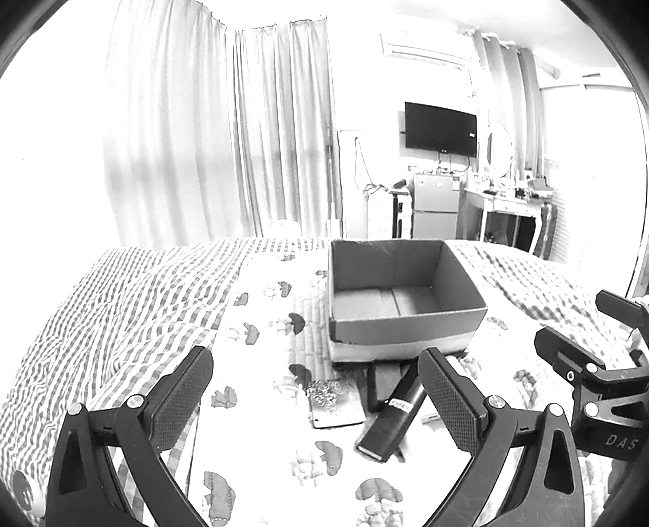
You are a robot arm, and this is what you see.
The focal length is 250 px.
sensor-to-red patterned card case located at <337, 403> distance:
287 millimetres.
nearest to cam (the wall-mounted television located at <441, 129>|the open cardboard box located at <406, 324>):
The open cardboard box.
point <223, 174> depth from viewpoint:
1782 millimetres.
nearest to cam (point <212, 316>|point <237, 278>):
Point <212, 316>.
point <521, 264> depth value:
471 millimetres.
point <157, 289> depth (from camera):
419 millimetres.
